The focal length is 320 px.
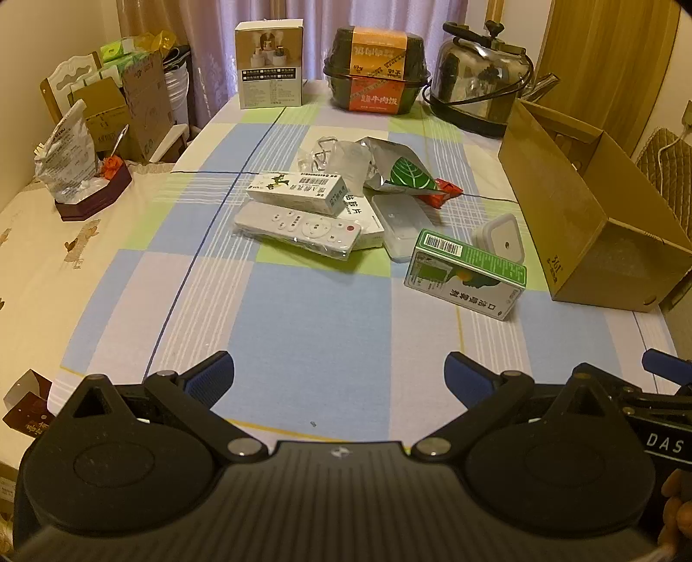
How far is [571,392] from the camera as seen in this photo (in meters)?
0.07

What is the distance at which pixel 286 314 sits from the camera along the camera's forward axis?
12.06 inches

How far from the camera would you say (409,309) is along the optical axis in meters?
0.32

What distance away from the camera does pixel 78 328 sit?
0.890ft

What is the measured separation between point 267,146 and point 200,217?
0.19m

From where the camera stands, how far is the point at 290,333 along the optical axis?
0.964 ft

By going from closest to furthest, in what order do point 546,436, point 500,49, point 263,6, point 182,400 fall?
point 546,436
point 182,400
point 500,49
point 263,6

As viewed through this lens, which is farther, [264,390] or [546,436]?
[264,390]

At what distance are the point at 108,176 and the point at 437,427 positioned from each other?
3.701 feet

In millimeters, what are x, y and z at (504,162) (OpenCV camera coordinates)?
(298, -204, 502)

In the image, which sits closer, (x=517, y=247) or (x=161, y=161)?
(x=517, y=247)

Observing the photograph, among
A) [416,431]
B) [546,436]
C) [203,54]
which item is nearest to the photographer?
[546,436]

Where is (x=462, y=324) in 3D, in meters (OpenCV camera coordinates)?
(0.124, 0.049, 0.307)

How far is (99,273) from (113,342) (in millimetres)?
550

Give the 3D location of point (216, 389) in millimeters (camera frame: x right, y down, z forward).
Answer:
(-47, 43, 112)

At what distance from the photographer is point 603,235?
0.24m

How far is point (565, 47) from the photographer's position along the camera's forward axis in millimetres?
535

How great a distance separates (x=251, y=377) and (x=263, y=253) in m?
0.15

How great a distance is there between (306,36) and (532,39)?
3.640ft

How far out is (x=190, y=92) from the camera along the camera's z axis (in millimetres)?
1401

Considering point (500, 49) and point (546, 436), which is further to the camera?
point (500, 49)

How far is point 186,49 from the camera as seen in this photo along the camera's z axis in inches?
47.01

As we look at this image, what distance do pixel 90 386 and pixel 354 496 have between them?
3.10 inches
